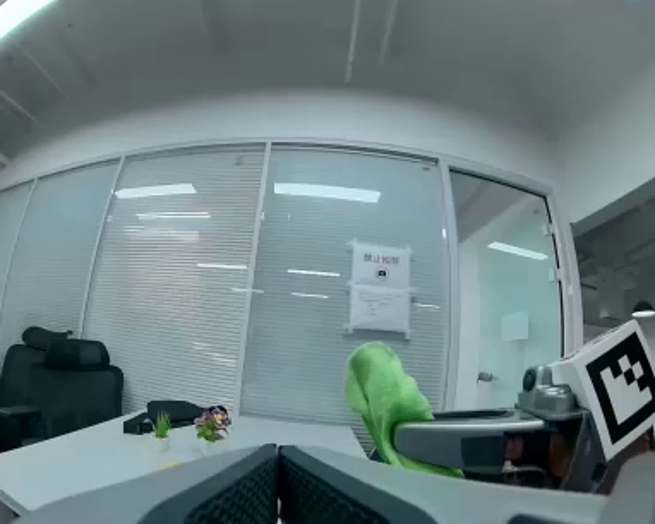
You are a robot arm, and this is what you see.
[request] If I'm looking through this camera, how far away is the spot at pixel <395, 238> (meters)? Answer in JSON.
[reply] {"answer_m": 1.471}
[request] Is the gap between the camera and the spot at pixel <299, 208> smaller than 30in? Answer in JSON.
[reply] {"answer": false}
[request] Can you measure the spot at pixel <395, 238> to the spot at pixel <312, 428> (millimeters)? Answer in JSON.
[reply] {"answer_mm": 1077}
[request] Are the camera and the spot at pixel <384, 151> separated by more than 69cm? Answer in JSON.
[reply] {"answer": true}
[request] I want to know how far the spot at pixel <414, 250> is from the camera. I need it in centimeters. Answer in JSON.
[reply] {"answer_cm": 145.9}
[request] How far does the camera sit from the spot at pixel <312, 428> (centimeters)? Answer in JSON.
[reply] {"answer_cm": 102.0}
